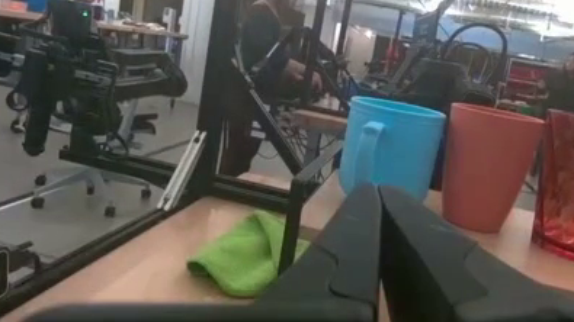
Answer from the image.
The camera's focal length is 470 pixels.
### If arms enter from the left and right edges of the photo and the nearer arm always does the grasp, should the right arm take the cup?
yes

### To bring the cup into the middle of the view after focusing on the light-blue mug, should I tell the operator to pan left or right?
right

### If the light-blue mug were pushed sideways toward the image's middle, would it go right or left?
left

